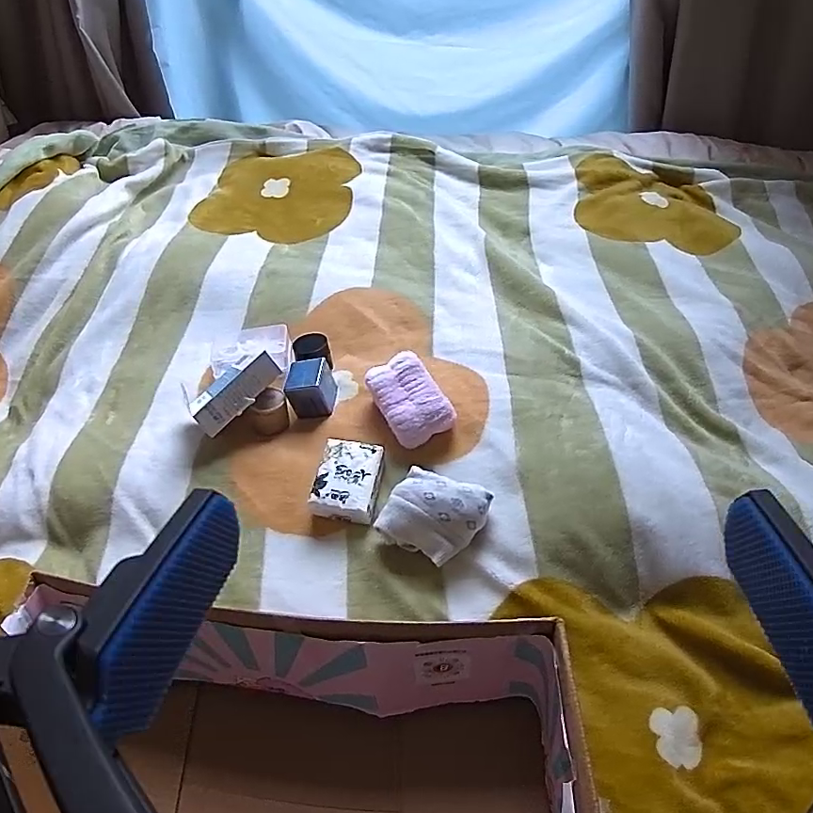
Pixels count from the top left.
Operator: How long is the pink towel located at (402, 389) physically in inches?
Robot: 2.9
Operator: Measure the width of the pink towel located at (402, 389) from the image. (Unit: inches)
Robot: 2.0
Operator: Let me know the depth of the blue cube box located at (308, 385). (Unit: inches)
Robot: 18.7
